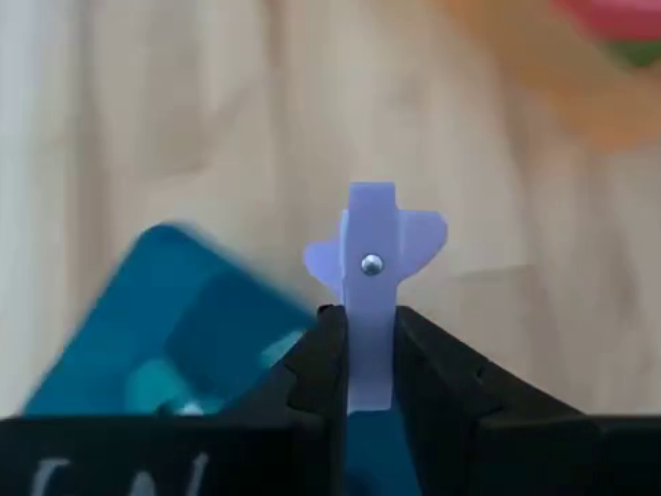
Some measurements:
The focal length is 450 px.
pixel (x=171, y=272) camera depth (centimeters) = 23
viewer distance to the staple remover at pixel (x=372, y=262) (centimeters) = 10
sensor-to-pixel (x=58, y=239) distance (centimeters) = 28
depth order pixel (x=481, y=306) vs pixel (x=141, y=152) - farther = pixel (x=141, y=152)
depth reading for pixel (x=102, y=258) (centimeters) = 27
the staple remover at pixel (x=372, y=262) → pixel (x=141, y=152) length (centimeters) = 24
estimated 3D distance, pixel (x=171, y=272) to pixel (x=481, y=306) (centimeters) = 16
